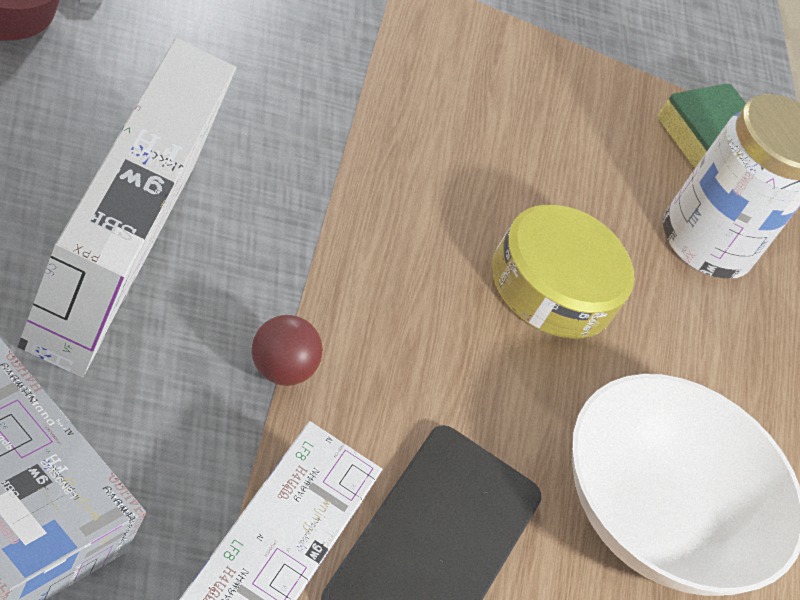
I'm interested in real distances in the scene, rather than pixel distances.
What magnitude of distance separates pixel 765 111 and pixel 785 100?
0.076 feet

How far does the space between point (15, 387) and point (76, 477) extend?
5.9 centimetres

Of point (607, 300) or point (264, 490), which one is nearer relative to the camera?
point (264, 490)

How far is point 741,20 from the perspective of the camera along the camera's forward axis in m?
1.500

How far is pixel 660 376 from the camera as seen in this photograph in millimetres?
1165

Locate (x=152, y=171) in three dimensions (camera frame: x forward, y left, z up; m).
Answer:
(1.054, 0.132, 0.069)

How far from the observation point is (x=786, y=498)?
1151mm

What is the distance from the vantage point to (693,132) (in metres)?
1.359

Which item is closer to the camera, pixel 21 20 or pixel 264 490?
pixel 264 490

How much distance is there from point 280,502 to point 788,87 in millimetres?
630

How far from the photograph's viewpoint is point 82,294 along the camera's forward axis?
101.9 centimetres

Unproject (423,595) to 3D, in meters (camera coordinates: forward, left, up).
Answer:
(1.047, -0.012, -0.157)

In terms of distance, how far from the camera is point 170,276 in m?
1.133

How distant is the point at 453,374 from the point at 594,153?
0.246 meters

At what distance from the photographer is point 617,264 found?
122.4 cm

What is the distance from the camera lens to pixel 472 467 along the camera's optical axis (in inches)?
43.90

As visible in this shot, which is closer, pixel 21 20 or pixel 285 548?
pixel 285 548
